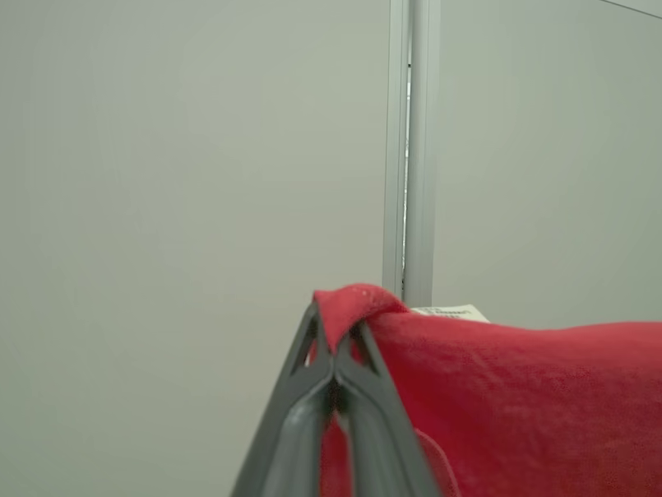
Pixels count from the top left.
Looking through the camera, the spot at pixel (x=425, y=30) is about 59 centimeters away.
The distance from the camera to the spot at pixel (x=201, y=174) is 51 centimeters.
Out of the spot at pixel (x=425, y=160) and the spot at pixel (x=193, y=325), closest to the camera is the spot at pixel (x=193, y=325).
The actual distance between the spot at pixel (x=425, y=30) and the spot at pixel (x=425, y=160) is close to 18 centimeters.
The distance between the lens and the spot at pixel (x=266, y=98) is 53 centimeters.
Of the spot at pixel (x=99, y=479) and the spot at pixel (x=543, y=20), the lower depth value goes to the spot at pixel (x=99, y=479).
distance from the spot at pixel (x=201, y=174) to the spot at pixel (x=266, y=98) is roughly 13 centimeters
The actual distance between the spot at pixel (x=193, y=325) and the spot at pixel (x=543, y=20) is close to 69 centimeters.
